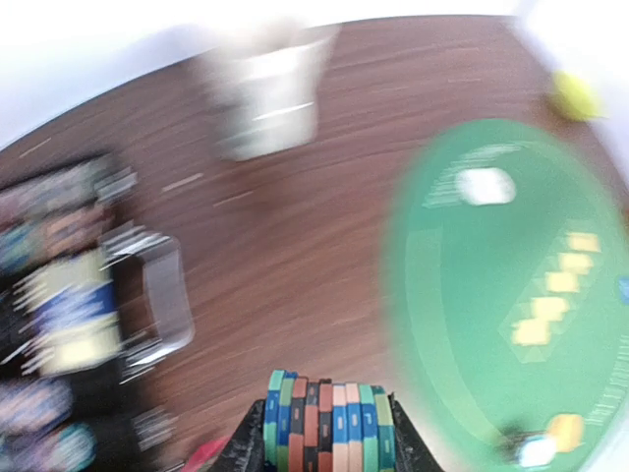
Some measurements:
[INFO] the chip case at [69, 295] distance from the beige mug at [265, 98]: 227 mm
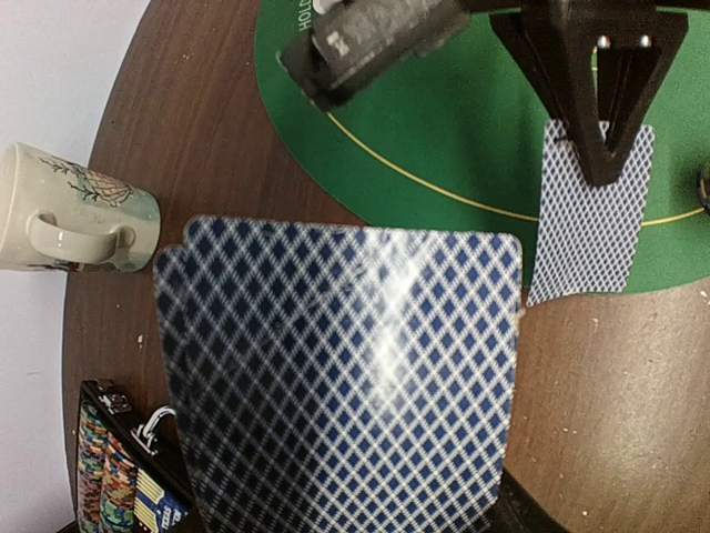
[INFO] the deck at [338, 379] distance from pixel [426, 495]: 30 mm
